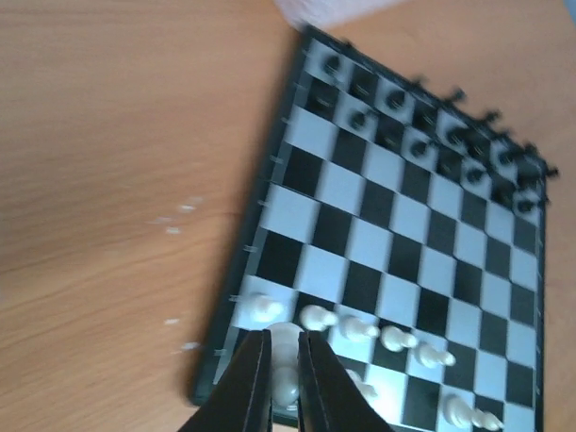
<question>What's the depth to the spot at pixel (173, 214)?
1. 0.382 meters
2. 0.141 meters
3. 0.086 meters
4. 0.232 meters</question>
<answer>4.</answer>
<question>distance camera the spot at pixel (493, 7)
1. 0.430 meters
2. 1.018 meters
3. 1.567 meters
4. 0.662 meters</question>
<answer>1.</answer>
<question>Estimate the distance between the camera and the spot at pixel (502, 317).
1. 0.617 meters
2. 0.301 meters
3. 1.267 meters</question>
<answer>2.</answer>
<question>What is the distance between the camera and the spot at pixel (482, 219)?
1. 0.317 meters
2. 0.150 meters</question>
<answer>1.</answer>
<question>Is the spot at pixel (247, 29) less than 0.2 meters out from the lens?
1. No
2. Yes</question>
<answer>1.</answer>
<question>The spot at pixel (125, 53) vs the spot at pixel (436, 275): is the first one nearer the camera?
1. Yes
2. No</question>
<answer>1.</answer>
